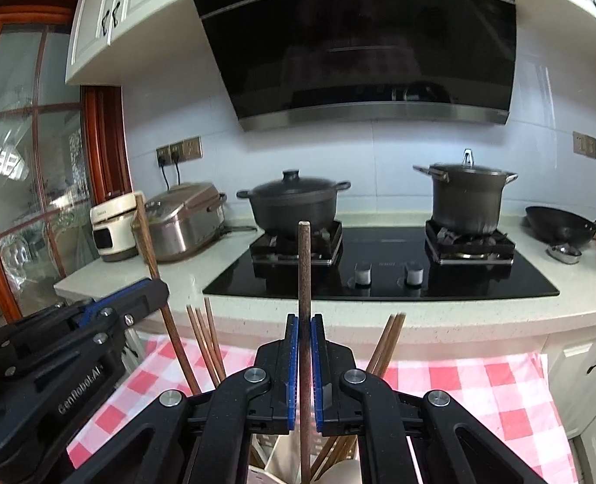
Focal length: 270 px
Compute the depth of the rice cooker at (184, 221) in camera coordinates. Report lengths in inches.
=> It's about 30.1 in away.
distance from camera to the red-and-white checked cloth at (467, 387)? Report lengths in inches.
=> Looks like 13.0 in.
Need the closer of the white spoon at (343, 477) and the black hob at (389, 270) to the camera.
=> The white spoon is in front.
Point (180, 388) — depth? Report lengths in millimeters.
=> Its depth is about 412 mm.
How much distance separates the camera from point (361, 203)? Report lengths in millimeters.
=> Close to 937 mm.
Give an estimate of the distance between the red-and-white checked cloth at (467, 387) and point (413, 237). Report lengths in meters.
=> That's roughly 0.486 m.
